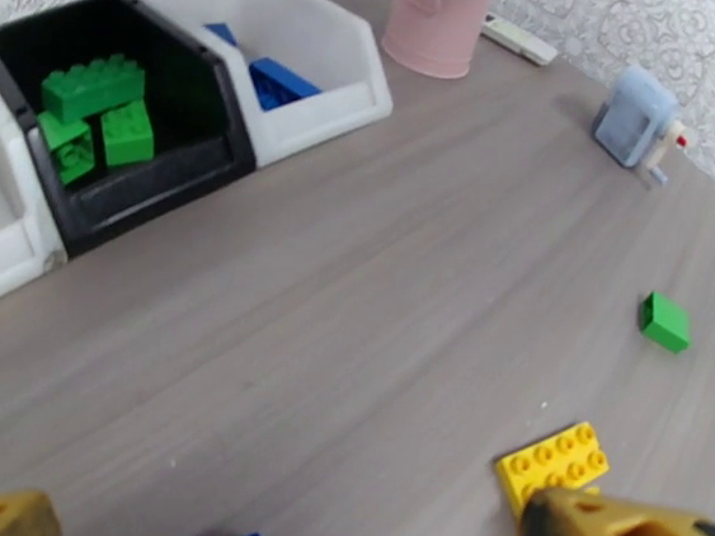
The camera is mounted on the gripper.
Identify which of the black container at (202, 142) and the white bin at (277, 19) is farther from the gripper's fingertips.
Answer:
the white bin
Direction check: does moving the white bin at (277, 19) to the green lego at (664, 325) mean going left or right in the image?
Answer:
right
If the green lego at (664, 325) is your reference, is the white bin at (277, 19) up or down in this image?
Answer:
up
